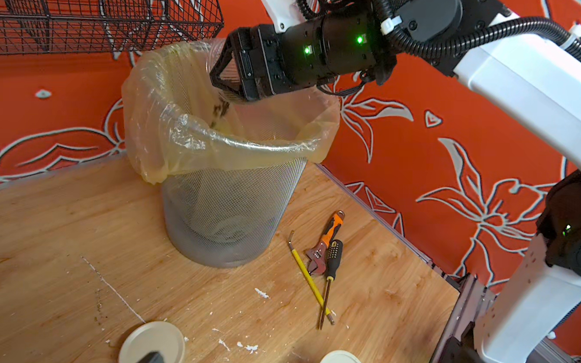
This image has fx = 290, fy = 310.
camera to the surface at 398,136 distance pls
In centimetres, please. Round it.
I'd say 75 cm.

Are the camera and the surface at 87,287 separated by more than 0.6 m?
no

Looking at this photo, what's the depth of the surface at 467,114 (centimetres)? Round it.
63 cm.

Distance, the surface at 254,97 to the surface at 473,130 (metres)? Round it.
It's about 0.53 m.

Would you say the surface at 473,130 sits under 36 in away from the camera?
yes

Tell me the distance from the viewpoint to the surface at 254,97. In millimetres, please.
Maybe 345 mm.

